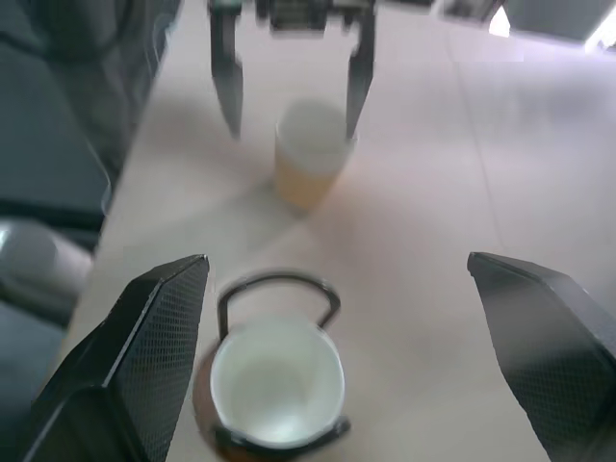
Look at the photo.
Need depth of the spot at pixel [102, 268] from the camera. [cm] 31.6 centimeters.
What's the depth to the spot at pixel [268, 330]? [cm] 24.4 centimeters.
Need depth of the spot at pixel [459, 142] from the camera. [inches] 19.0 inches.
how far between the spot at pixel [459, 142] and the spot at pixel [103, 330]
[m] 0.498 meters.
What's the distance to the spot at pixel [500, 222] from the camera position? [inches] 16.9 inches.
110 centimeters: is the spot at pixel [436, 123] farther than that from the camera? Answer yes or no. No.
